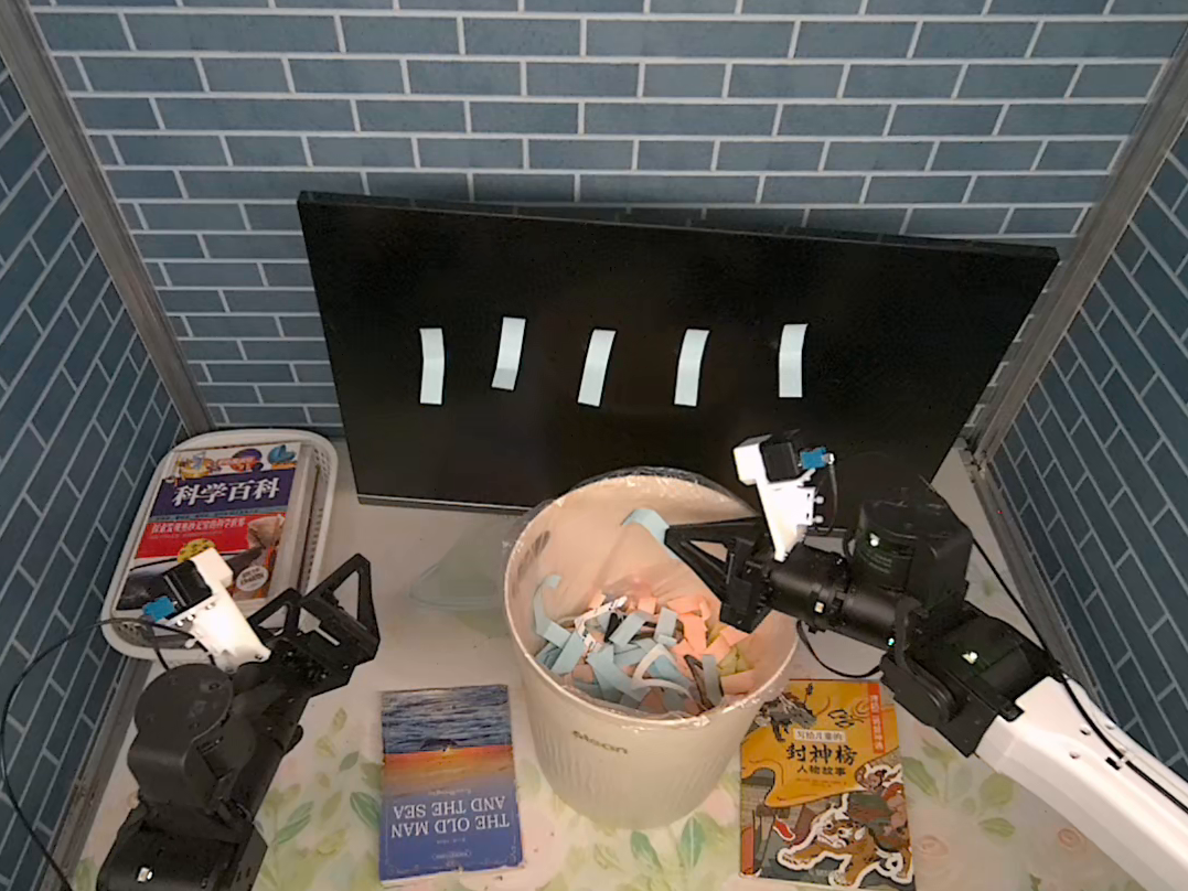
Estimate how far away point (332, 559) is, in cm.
107.8
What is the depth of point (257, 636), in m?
0.588
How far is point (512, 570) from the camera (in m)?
0.719
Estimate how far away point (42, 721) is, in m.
0.859
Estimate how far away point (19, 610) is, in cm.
83.4
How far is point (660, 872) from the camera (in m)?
0.840
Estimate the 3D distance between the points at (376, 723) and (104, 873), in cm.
44.0
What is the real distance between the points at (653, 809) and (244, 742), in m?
0.502
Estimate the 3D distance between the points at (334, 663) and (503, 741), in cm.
36.5
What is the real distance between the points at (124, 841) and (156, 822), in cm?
2.0
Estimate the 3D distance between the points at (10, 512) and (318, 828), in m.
0.451
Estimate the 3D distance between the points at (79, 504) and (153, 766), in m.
0.594
